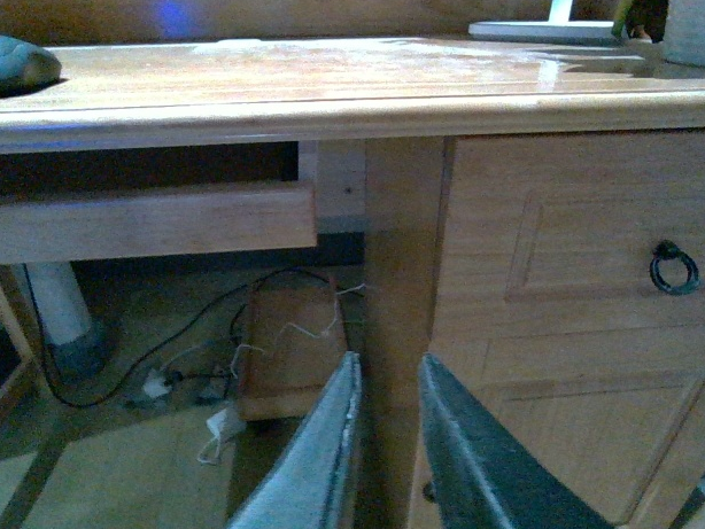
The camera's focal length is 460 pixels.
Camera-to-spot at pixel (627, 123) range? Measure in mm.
318 mm
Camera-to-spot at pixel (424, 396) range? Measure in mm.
92 mm
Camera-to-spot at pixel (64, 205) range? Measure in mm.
313 mm
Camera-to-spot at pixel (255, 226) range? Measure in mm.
337 mm
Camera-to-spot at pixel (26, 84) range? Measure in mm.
356 mm
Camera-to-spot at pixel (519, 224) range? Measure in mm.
367 mm
